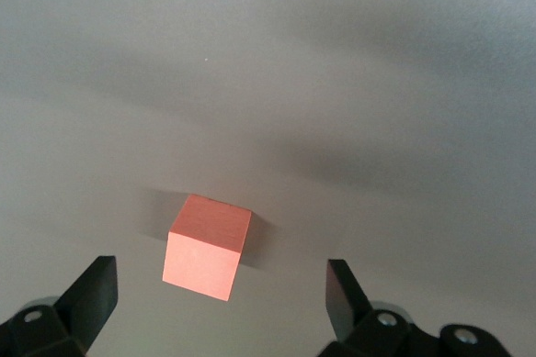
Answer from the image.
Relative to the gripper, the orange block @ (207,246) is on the left.
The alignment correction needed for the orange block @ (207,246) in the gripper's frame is 2.1 cm to the left and 3.5 cm down.
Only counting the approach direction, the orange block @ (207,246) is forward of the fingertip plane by 12.6 cm.
